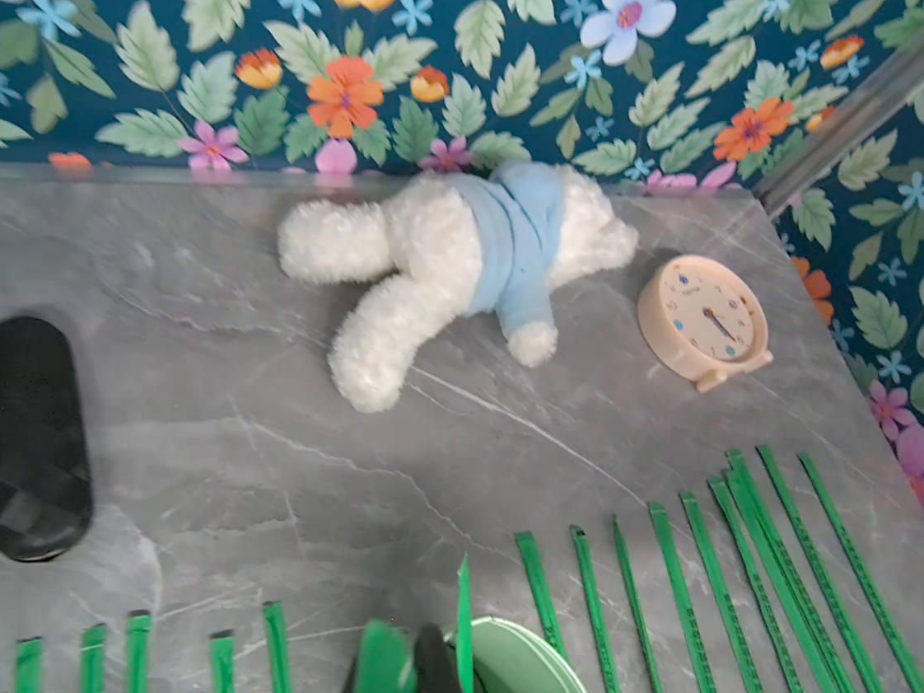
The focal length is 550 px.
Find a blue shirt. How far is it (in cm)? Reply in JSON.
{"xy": [515, 203], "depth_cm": 45.8}
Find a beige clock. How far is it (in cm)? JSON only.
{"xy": [702, 323], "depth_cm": 55.9}
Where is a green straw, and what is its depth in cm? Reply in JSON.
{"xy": [867, 583], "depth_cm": 50.1}
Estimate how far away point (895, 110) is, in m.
0.626
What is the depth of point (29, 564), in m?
0.360
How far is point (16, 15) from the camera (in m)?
0.405
